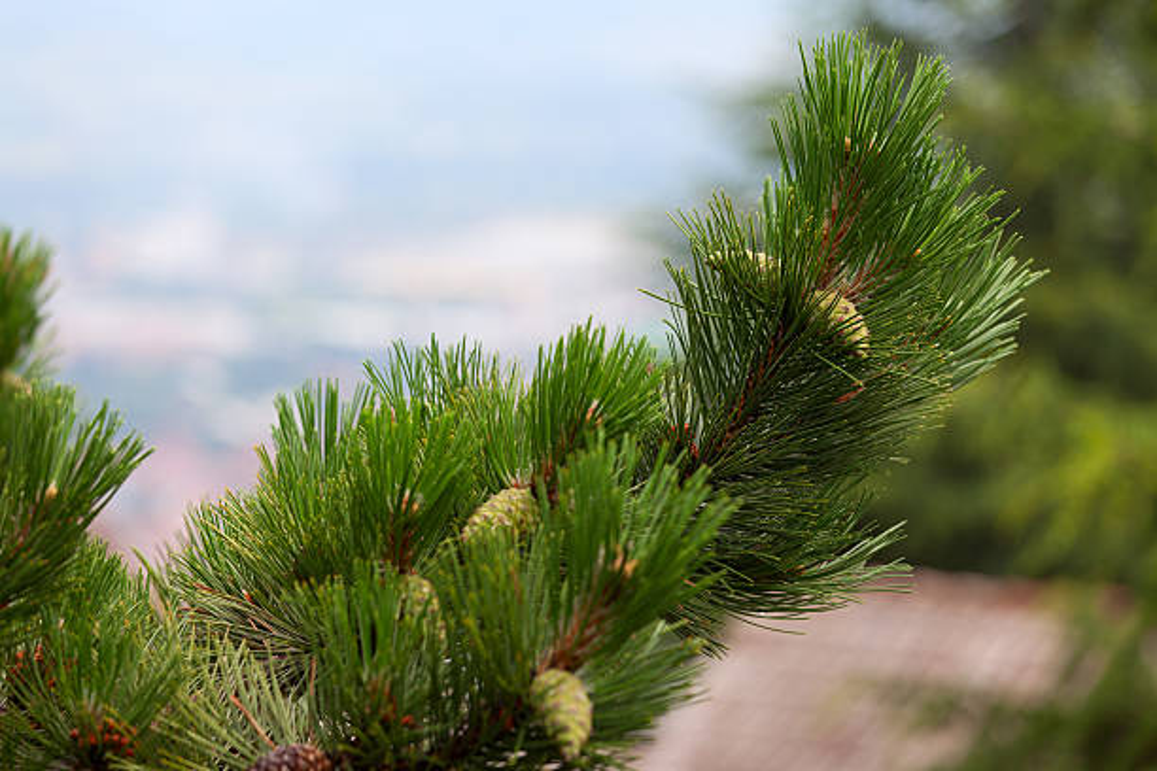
> Please compare the spot at pixel (34, 278) and the spot at pixel (428, 615) and say which is nearer to the camera.
the spot at pixel (34, 278)
> Please compare the young green pine cone @ (562, 709) and the spot at pixel (849, 344) and say which is nearer to the camera.
the young green pine cone @ (562, 709)
> 80 in — is the spot at pixel (411, 616) closer than that to the camera? Write 1 for yes and 0 for no.
1
> Distance of the young green pine cone @ (562, 709) relative to the spot at pixel (411, 616)?
4.4 in
> What is the direct line distance between the spot at pixel (849, 344) and the spot at pixel (428, 615)?
13.7 in
